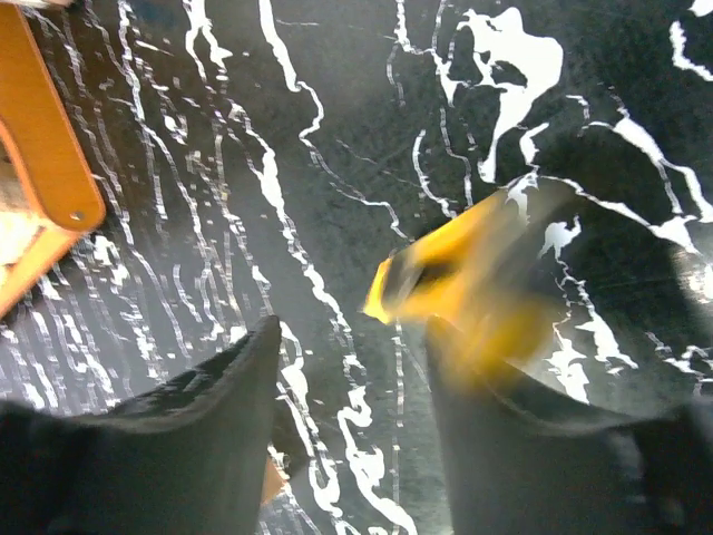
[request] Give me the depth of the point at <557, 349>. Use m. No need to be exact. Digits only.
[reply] 0.16
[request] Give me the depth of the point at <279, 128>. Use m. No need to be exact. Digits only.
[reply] 0.21
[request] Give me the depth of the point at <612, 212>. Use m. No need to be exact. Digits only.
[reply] 0.14
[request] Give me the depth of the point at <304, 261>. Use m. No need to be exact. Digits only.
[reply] 0.22
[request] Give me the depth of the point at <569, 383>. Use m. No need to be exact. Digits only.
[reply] 0.16
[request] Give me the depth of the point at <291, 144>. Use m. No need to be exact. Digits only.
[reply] 0.21
